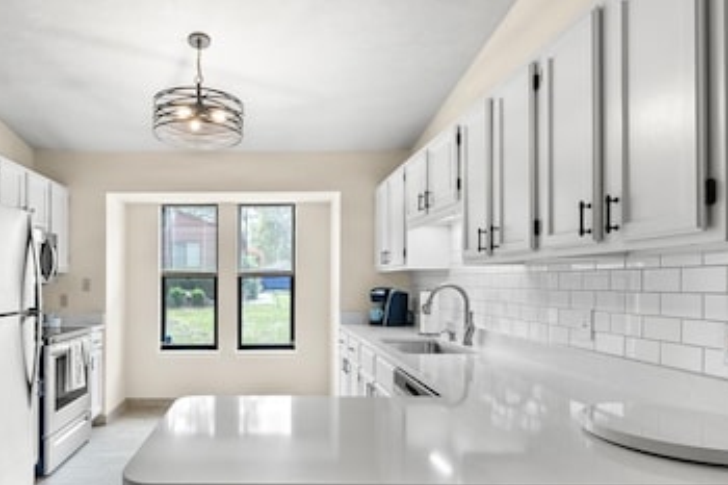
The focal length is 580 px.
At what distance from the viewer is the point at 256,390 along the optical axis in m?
5.94

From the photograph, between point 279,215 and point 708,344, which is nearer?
point 708,344

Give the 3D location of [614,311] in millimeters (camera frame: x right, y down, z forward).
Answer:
(863, 254, 2273)

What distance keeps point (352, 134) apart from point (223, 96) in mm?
2227

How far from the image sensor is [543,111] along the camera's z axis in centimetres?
210

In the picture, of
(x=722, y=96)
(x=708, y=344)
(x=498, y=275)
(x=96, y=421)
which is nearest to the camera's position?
(x=722, y=96)

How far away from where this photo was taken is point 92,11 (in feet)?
9.09

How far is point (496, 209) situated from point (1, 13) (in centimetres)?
256

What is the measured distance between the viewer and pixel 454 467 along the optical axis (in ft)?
3.88

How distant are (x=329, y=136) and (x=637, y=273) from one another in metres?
3.26

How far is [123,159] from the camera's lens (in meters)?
5.08

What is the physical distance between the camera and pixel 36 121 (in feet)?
13.8

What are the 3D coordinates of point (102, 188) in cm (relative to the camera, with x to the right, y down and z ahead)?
(-241, -50, 503)

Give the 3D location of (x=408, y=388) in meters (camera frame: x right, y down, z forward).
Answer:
(0.17, 0.63, 2.54)

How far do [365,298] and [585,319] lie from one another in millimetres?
3072

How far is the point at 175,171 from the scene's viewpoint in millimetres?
5195

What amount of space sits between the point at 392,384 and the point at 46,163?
3.91 m

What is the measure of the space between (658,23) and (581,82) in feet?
1.03

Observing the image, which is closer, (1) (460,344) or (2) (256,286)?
(1) (460,344)

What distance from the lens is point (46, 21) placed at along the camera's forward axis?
2.83 metres

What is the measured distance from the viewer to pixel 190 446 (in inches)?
47.0

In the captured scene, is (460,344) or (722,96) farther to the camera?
(460,344)

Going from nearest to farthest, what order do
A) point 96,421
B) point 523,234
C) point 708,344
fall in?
point 708,344 < point 523,234 < point 96,421
